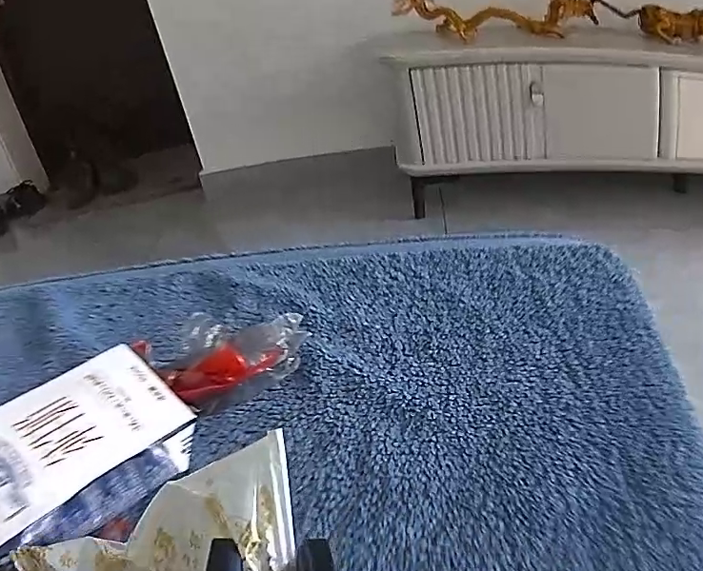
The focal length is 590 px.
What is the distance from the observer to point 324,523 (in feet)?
0.68

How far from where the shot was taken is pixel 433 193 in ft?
4.92

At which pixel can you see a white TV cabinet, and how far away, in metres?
[658,113], 1.203 metres

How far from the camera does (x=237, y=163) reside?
66.91 inches

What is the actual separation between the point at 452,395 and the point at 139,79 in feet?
7.29

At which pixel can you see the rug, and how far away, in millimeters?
(515, 432), 232 millimeters

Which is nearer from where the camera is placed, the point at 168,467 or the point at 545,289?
the point at 168,467

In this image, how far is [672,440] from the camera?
0.704ft

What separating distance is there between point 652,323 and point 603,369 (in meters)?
0.05

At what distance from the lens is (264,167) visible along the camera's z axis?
1683 millimetres

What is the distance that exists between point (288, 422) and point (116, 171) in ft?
6.58

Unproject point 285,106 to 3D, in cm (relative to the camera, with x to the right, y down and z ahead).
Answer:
(-16.8, -50.4, 157.2)

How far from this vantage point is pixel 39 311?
0.38m

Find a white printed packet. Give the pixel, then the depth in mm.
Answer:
(39, 456), 197 mm

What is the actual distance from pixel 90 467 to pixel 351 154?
1488 mm

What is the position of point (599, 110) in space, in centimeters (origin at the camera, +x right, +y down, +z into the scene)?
(56.7, -41.8, 121.8)

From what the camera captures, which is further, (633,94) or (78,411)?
(633,94)

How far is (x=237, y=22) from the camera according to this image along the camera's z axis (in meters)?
1.45

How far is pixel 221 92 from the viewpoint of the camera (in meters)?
1.57

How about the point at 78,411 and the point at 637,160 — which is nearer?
the point at 78,411
